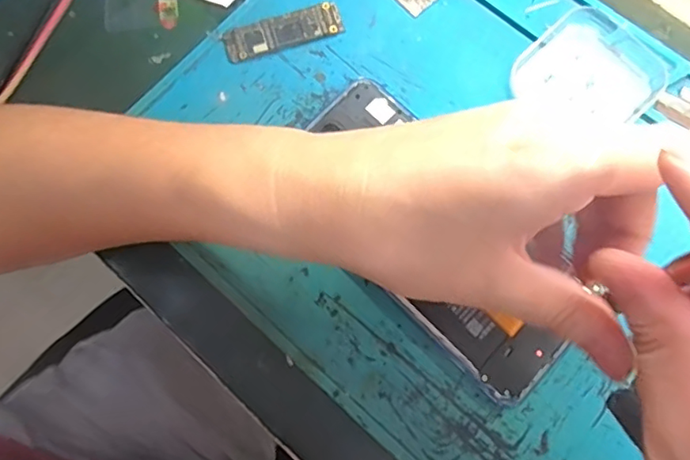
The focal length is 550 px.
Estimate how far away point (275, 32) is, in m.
0.30
